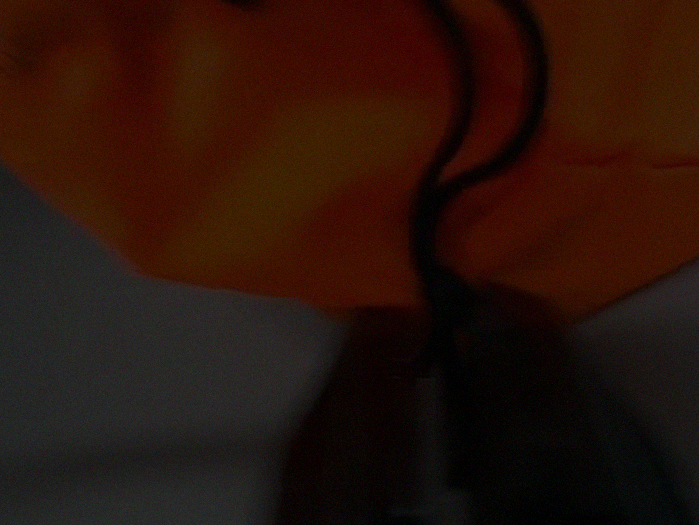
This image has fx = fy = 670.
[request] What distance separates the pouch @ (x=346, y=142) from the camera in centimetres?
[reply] about 8 cm
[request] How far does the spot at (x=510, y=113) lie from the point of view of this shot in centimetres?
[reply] about 9 cm
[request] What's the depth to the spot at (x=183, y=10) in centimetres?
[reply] about 8 cm
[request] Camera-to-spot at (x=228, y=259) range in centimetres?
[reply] about 9 cm
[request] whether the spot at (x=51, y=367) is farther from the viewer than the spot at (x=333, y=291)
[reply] yep
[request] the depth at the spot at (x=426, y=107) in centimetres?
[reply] about 8 cm
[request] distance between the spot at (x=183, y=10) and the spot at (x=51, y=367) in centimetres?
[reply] about 7 cm
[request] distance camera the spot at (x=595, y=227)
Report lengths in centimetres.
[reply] about 10 cm
